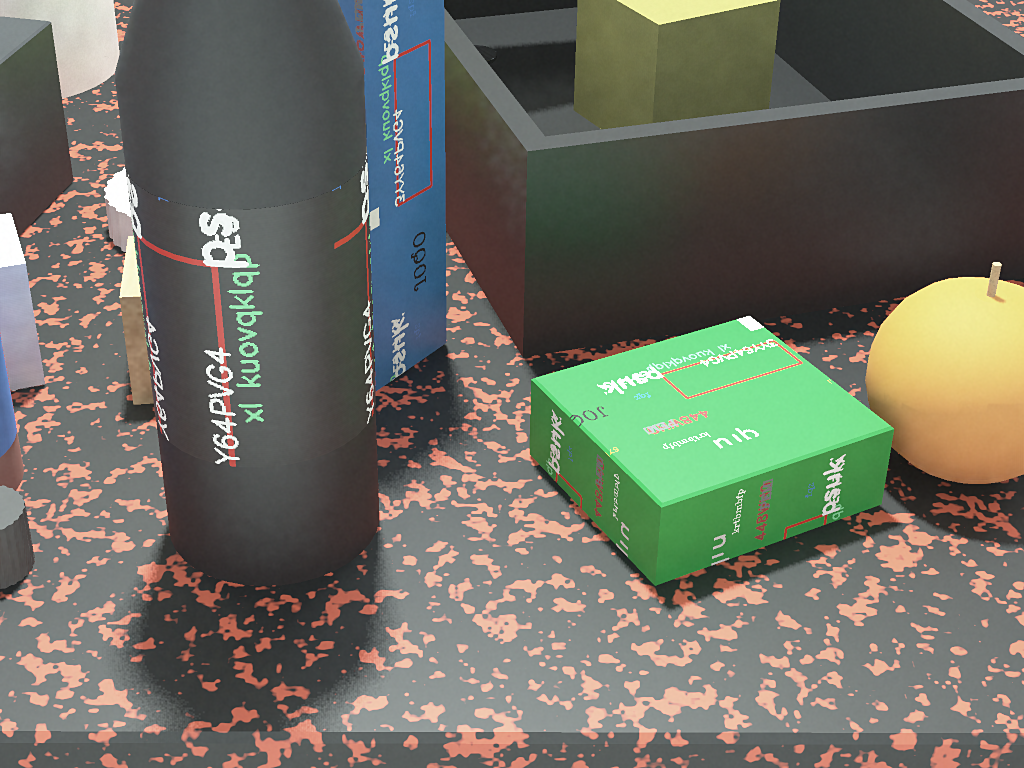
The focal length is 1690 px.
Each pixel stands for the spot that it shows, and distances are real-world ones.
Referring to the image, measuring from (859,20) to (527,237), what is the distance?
0.777 feet

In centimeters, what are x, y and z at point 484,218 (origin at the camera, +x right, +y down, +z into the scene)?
(-0.9, -5.7, 58.0)

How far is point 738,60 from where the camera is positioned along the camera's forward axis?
2.220ft

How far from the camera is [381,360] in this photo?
53.8cm

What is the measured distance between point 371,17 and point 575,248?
0.11 meters

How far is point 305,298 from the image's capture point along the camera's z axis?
0.42 m

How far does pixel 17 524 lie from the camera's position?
0.45m

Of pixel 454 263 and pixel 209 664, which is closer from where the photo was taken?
pixel 209 664

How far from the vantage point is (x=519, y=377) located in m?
0.55

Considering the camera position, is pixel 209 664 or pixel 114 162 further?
pixel 114 162

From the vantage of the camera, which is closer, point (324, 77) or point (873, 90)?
point (324, 77)

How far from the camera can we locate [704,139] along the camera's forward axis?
538mm

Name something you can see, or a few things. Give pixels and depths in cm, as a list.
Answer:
- box [707, 446]: 47.1 cm

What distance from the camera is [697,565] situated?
46.8 centimetres

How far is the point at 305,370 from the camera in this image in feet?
1.40

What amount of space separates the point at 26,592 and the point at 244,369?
95 mm

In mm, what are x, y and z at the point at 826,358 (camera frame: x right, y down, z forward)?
(105, -9, 564)

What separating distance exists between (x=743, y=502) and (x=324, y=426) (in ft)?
0.38
